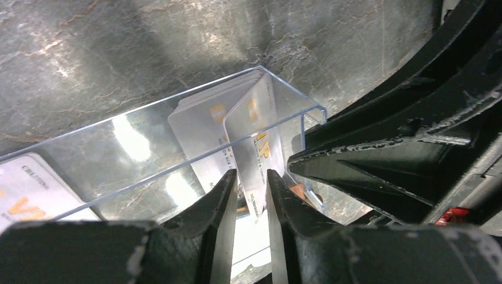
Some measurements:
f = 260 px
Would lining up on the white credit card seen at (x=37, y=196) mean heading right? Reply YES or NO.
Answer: NO
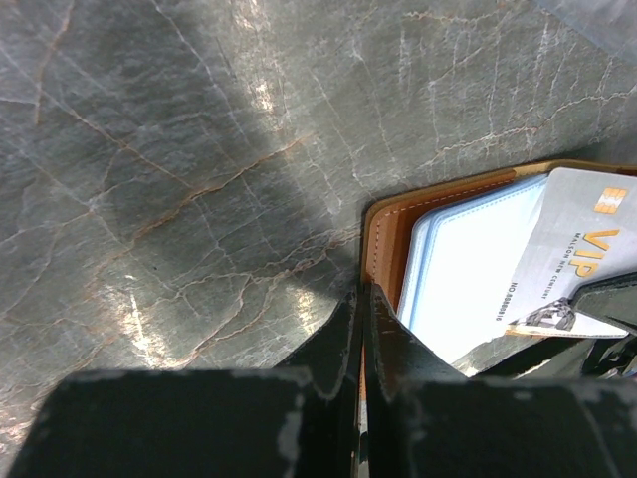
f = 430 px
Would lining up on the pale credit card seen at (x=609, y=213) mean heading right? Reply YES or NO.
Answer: YES
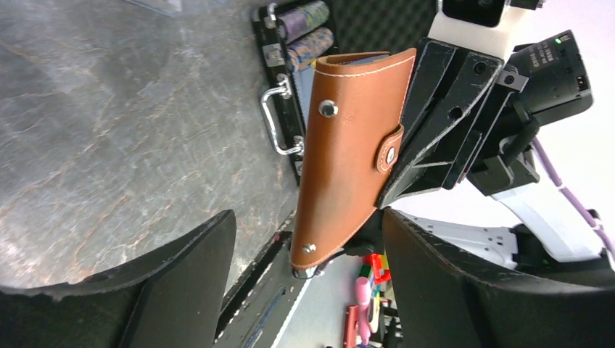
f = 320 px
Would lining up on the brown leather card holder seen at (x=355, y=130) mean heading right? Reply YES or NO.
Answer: YES
